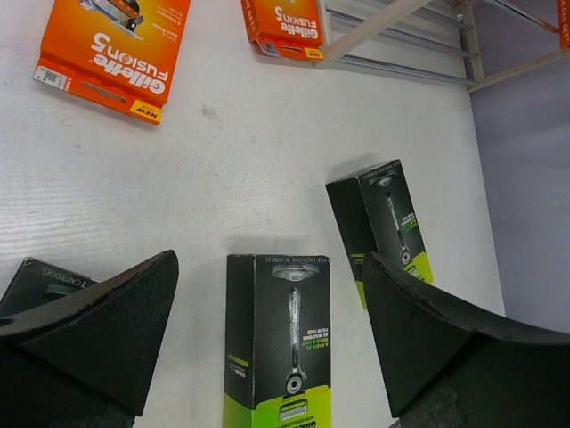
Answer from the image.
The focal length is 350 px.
Prompt: Suppose the orange pack at pixel (109, 51) gets packed so it sits right over the black-and-lime pack at pixel (278, 294). In the photo, does the orange pack at pixel (109, 51) move right or left?
(A) right
(B) left
Response: (A)

Prompt: In this photo, which way should my eyes move to go from the black-and-lime pack at pixel (278, 294) to the orange pack at pixel (109, 51), left or right?
(A) left
(B) right
Response: (A)

Prompt: Which is nearer to bumping into the bottom border of the picture: the orange pack at pixel (109, 51) or the black-and-lime pack at pixel (278, 294)?
(A) the orange pack
(B) the black-and-lime pack
Response: (B)

